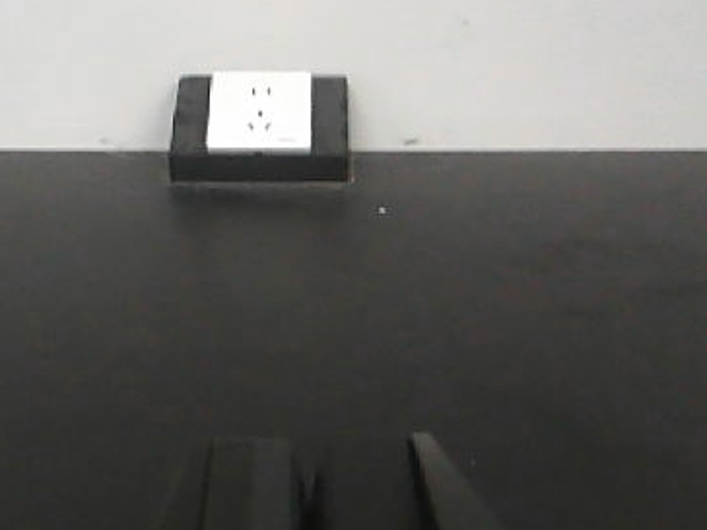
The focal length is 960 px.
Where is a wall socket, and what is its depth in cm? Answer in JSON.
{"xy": [259, 107], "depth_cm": 79.4}
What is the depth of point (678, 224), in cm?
68.8
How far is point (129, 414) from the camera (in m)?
0.468
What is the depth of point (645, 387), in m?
0.487
